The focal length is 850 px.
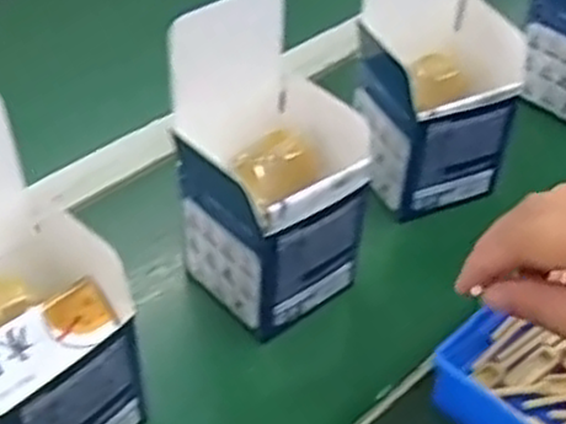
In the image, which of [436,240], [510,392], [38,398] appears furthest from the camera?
[436,240]

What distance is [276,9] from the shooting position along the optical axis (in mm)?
488

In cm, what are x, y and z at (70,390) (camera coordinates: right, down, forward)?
(-10.2, 8.6, 40.5)

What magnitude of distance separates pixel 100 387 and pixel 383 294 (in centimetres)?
25.1

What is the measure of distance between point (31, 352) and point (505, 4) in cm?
46.2

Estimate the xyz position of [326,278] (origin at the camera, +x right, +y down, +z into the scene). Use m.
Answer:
(0.027, 0.042, 0.536)

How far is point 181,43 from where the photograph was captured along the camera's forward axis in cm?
45.3

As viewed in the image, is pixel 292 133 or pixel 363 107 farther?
pixel 363 107

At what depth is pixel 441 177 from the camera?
0.582m

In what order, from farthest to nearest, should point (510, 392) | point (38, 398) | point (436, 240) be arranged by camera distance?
1. point (436, 240)
2. point (510, 392)
3. point (38, 398)

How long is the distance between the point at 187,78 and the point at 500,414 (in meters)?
0.244

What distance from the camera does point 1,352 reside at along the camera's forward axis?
15.95 inches

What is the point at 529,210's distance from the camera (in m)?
0.394

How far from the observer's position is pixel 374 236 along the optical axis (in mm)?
611

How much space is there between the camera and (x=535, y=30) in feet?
2.197

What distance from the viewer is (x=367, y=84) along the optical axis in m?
0.593

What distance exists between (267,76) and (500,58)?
0.591ft

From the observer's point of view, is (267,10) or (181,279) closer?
(267,10)

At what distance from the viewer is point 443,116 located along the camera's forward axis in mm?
546

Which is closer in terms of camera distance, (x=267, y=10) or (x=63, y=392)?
(x=63, y=392)

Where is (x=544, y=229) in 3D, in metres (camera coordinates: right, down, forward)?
(0.114, 0.008, 0.376)

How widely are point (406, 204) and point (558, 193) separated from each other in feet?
0.639
